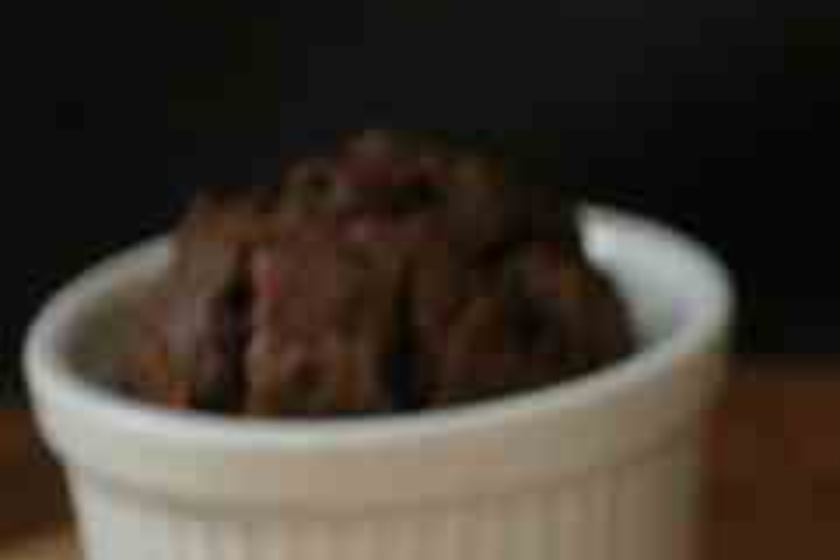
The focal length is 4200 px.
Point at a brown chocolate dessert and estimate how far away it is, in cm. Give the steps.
Location: (376, 292)
Endpoints: (145, 313), (600, 271)
Size in the image = √((600 - 145)² + (313 - 271)²) = 457 px
Real size ≈ 5.9 cm
Depth = focal length × real size / size in the image = 4200 × 5.9 / 457 = 54.2 cm
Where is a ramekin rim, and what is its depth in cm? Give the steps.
Location: (404, 421)
Endpoints: (33, 386), (726, 330)
Size in the image = √((726 - 33)² + (386 - 330)²) = 695 px
Real size ≈ 9.1 cm
Depth = focal length × real size / size in the image = 4200 × 9.1 / 695 = 55.0 cm
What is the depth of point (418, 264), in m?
0.54
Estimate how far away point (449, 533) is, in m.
0.54
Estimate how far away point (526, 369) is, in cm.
54.5
